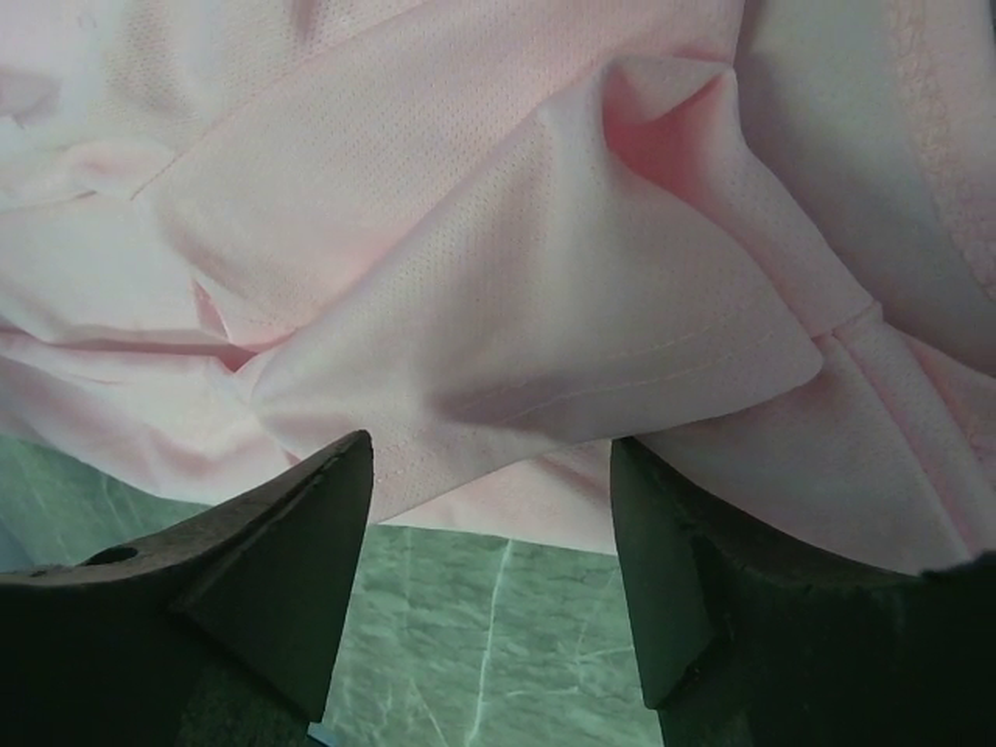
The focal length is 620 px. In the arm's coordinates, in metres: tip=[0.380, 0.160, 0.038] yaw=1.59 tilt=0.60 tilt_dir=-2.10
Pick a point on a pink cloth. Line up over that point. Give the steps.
Pink cloth: pixel (506, 237)
Spot straight below the gripper: (499, 435)
Error right in the picture ≈ 0.003 m
Error up in the picture ≈ 0.052 m
Picture right, in the arm's axes = (cos(yaw), sin(yaw)) = (cos(1.59), sin(1.59)) = (-0.019, 1.000)
Picture up, in the arm's axes = (-sin(yaw), cos(yaw)) = (-1.000, -0.019)
Move = error right × picture right + error up × picture up = 0.003 × (-0.019, 1.000) + 0.052 × (-1.000, -0.019) = (-0.052, 0.002) m
Goal = tip + move = (0.380, 0.160) + (-0.052, 0.002) = (0.328, 0.162) m
Length of the move = √((-0.052)² + 0.002²) = 0.052 m
Lined up to begin with (within 0.02 m)? 0.052 ≥ 0.02, so no
